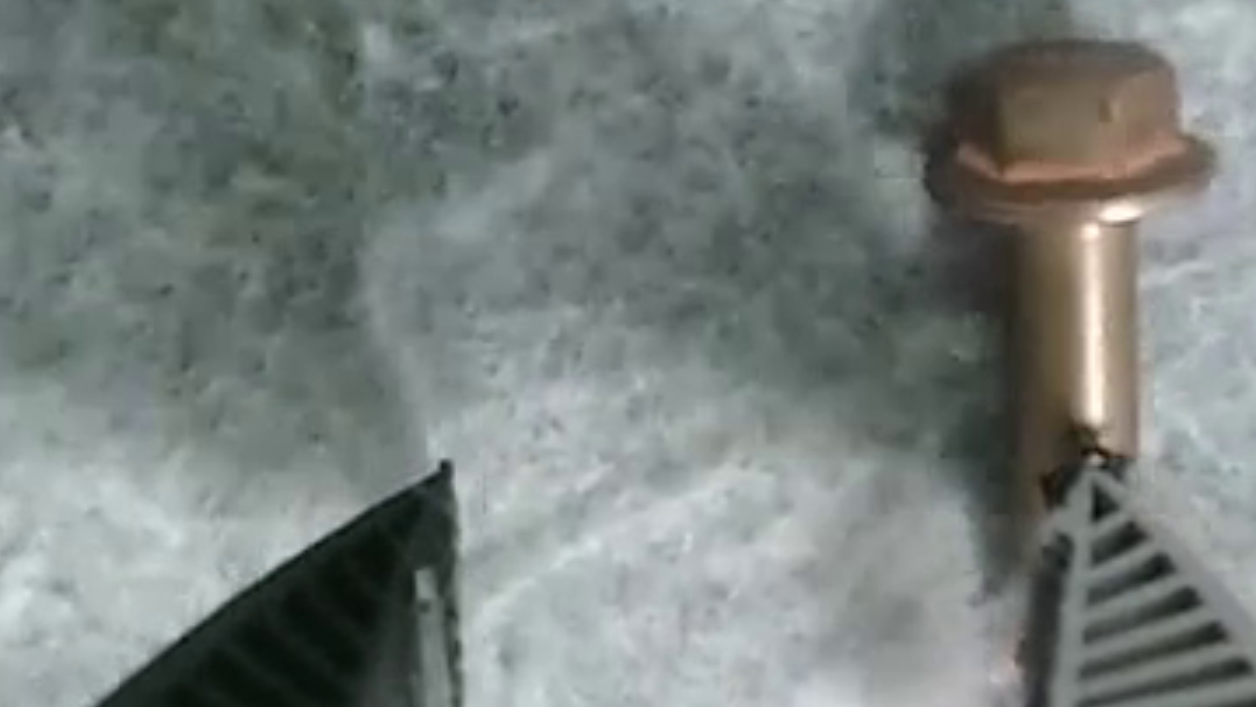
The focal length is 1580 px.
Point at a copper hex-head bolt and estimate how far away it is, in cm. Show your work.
Location: (1065, 141)
Edges: (1038, 43), (1139, 432)
Apparent size = √((1139 - 1038)² + (432 - 43)²) = 402 px
Actual size ≈ 3.2 cm
Depth = focal length × actual size / apparent size = 1580 × 3.2 / 402 = 12.6 cm
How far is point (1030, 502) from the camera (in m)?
0.13
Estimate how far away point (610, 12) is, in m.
0.12
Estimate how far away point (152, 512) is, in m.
0.13
